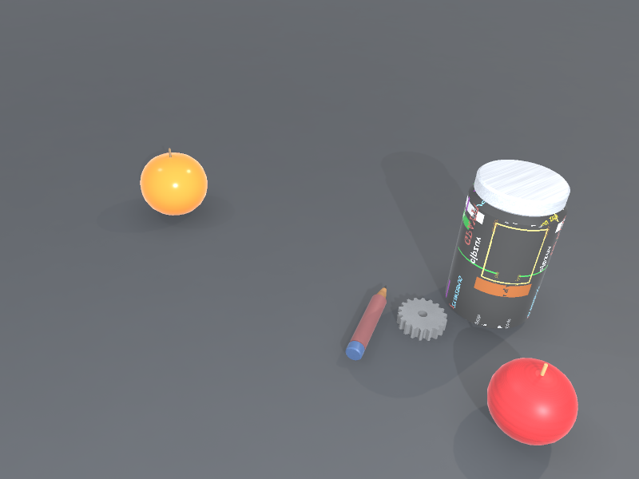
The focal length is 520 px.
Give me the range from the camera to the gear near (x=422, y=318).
47.2cm
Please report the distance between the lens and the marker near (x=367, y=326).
45.9cm
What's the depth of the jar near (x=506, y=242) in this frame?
42.3cm
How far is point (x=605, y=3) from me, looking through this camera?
186.9cm
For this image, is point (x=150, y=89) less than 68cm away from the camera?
no
